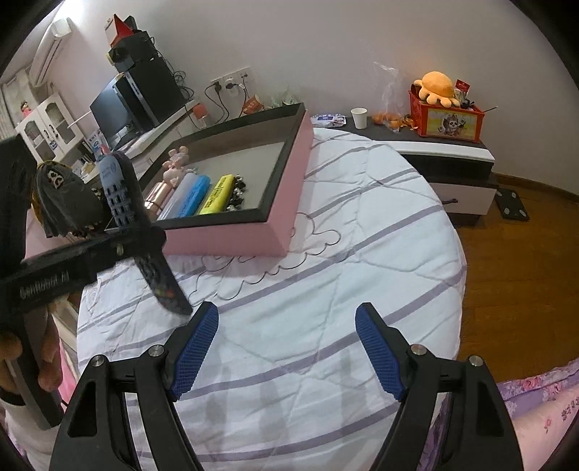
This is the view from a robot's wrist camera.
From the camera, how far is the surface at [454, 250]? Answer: About 15.8 centimeters from the camera.
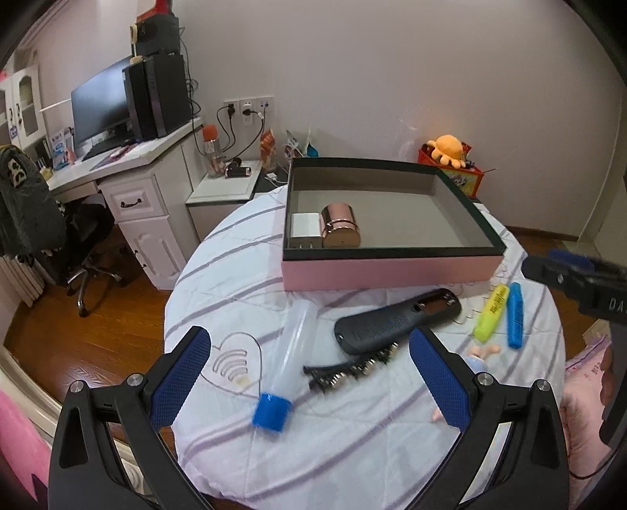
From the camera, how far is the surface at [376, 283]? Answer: About 25.9 centimeters from the camera.
